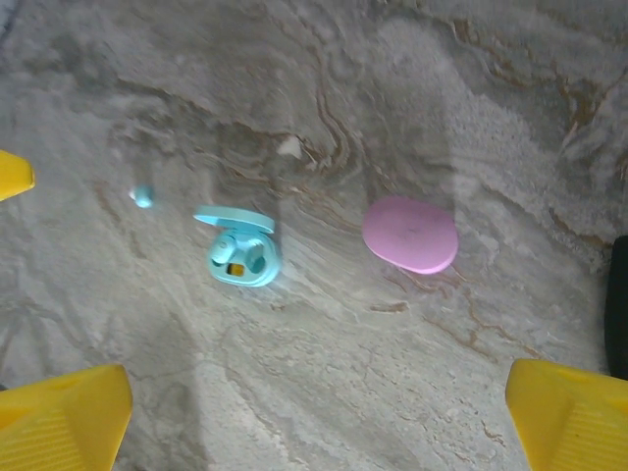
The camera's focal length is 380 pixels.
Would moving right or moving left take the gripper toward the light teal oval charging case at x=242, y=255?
Left.
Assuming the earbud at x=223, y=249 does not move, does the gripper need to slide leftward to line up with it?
Yes.
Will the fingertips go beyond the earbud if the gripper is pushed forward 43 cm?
Yes.
